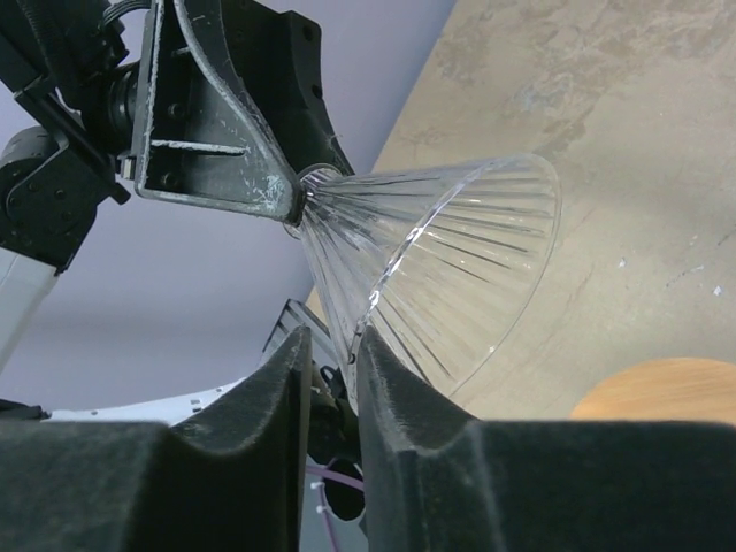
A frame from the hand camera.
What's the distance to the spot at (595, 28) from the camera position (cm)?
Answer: 51.8 centimetres.
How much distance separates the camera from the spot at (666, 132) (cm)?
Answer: 42.9 centimetres.
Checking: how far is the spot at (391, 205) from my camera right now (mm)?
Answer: 169 millimetres.
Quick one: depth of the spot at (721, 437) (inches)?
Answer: 1.4 inches.
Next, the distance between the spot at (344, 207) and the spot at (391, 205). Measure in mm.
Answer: 17 millimetres.
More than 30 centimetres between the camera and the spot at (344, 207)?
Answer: No.
